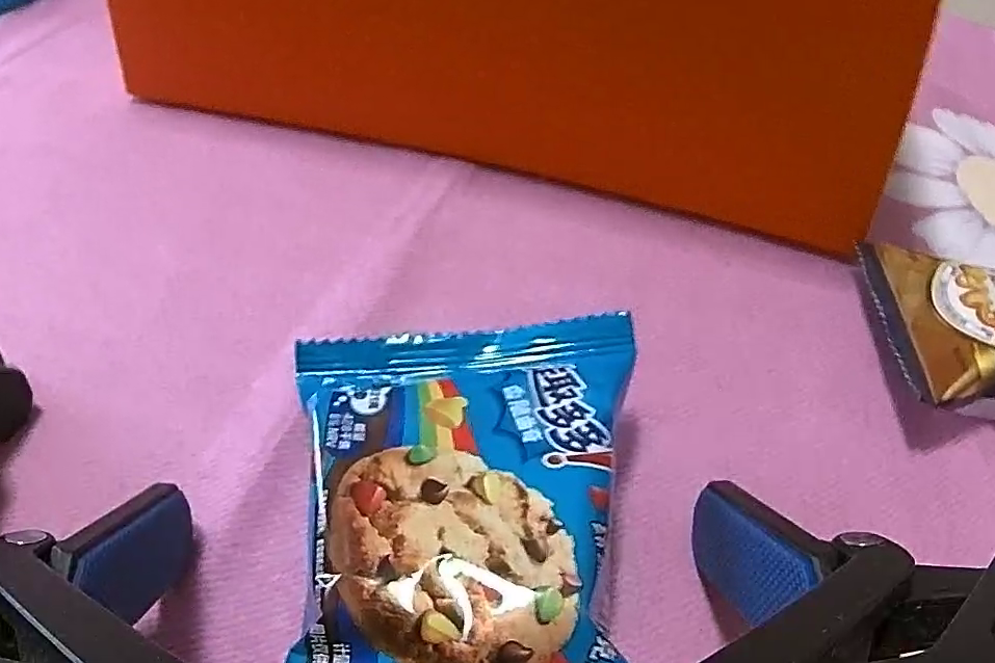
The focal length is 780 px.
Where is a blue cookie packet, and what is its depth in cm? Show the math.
Location: (464, 458)
Edge pixels: (309, 521), (608, 517)
Span in pixels = √((608 − 309)² + (521 − 517)²) = 299 px
True span ≈ 5.2 cm
Depth = focal length × true span ÷ span in pixels = 780 × 5.2 ÷ 299 = 13.6 cm
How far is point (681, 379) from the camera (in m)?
0.187
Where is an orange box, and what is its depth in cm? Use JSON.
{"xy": [608, 22], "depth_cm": 20.2}
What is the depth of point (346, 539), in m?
0.127
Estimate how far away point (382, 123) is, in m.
0.258
